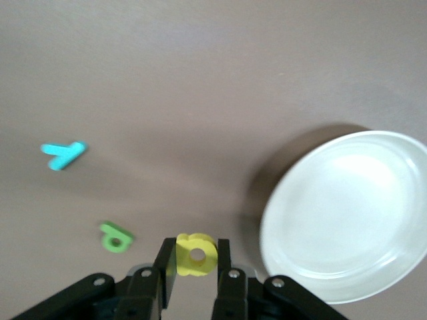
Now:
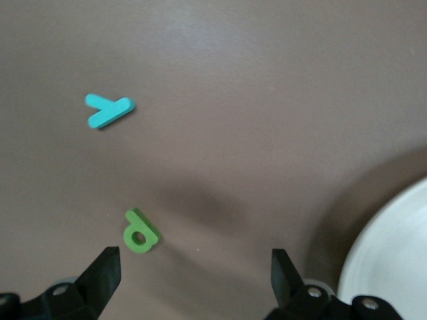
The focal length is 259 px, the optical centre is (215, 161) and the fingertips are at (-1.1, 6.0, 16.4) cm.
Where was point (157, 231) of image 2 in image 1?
[130, 234]
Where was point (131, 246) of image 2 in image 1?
[111, 249]
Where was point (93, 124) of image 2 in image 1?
[54, 167]
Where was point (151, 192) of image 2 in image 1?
[117, 206]
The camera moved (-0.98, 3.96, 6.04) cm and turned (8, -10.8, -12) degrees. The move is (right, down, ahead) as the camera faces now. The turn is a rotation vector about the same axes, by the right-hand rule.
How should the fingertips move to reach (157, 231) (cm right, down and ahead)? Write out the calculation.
Same point in image 1: (130, 234)
Lens distortion: small
With the camera's turn undone = (130, 234) rotated by (-8, 10.8, 12) degrees = (162, 255)
Disparity in y = 255 - 231 = 24 px
Pixels from centre = 255 - 161 = 94 px
Depth = (focal length * move down - pixels from centre * move ahead) / disparity = (259 * 3.96 - 94 * 6.04) / 24 = (1025.64 - 567.76) / 24 = 457.88 / 24 = 19.1 cm
Right of the camera = (x - centre x) * depth / focal length = (157 - 215) * 19.1 / 259 = -4.3 cm
Down from the camera = (y - centre y) * depth / focal length = (231 - 161) * 19.1 / 259 = 5.2 cm
Offset = (right, down, depth) - fingertips = (-4.3, 5.2, 19.1) - (-1.1, 6.0, 16.4) = (-3.2, -0.8, 2.7) cm
Is that point where the fingertips would close? no
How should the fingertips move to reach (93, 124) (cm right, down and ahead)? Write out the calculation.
Same point in image 1: (54, 167)
Lens distortion: small
With the camera's turn undone = (54, 167) rotated by (-8, 10.8, 12) degrees = (113, 175)
Disparity in y = 175 - 124 = 51 px
Pixels from centre = 175 - 161 = 14 px
Depth = (focal length * move down - pixels from centre * move ahead) / disparity = (259 * 3.96 - 14 * 6.04) / 51 = (1025.64 - 84.56) / 51 = 941.08 / 51 = 18.5 cm
Right of the camera = (x - centre x) * depth / focal length = (93 - 215) * 18.5 / 259 = -8.7 cm
Down from the camera = (y - centre y) * depth / focal length = (124 - 161) * 18.5 / 259 = -2.6 cm
Offset = (right, down, depth) - fingertips = (-8.7, -2.6, 18.5) - (-1.1, 6.0, 16.4) = (-7.6, -8.6, 2.1) cm
Is that point where the fingertips would close? no
